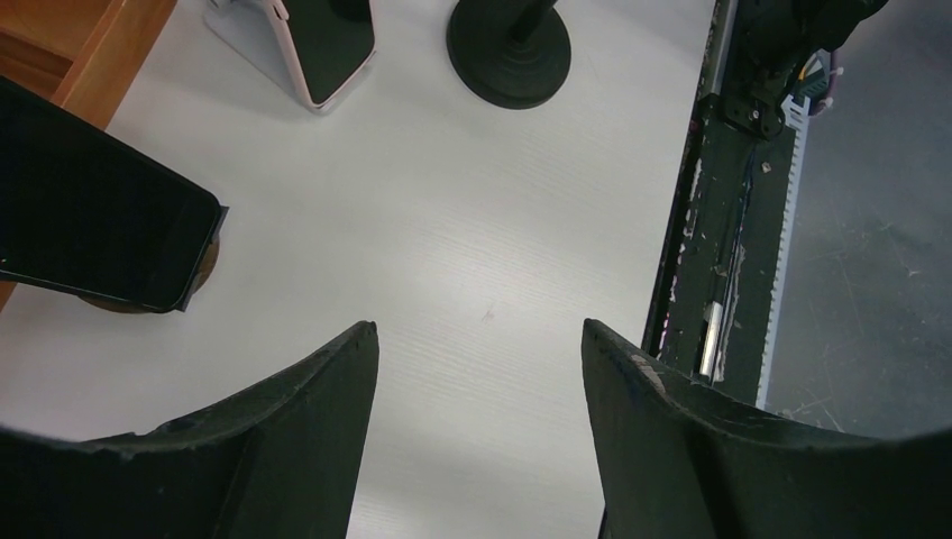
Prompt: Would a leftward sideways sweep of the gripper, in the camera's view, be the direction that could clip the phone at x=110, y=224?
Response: yes

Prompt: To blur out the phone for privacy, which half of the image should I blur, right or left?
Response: left

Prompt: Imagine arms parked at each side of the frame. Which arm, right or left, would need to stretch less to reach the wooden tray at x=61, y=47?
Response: left

